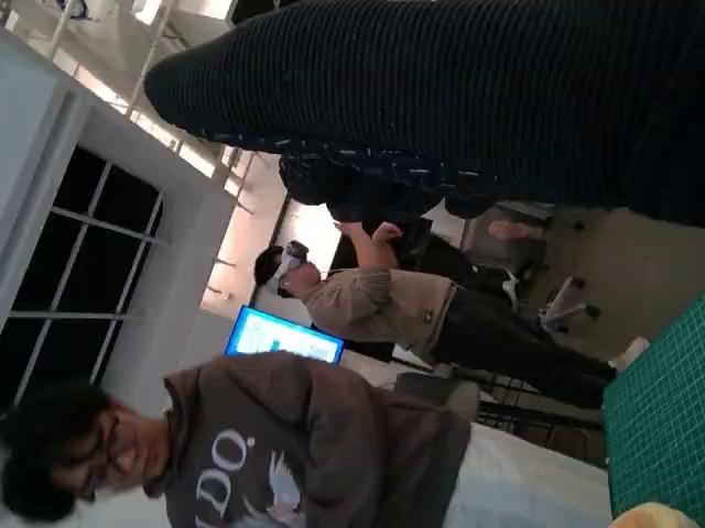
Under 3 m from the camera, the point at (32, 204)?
yes
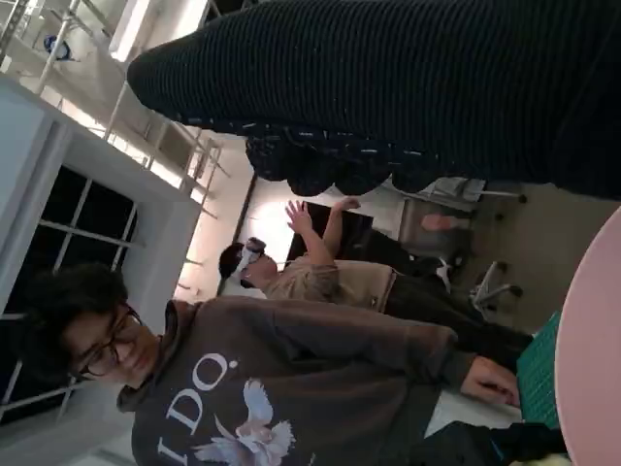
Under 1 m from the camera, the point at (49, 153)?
no
